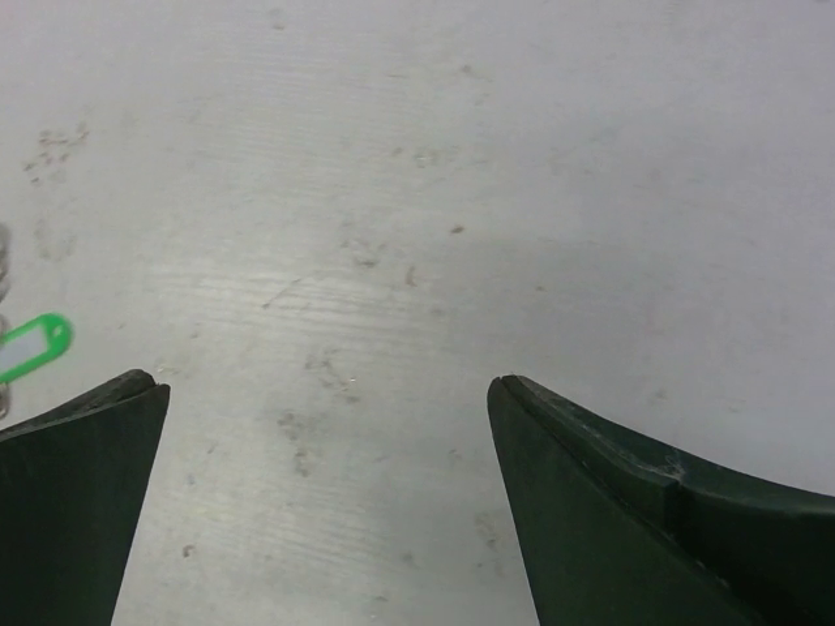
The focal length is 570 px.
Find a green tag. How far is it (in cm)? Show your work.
Location: (33, 344)
Edge pixels: (15, 328), (36, 369)
Size in the image = sqrt((36 - 15)**2 + (369 - 328)**2) = 46 px
True size ~ 2.3 cm
Depth = focal length * true size / size in the image = 570 * 2.3 / 46 = 28.5 cm
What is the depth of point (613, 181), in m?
0.240
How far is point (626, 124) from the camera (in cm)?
24.2
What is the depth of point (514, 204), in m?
0.246
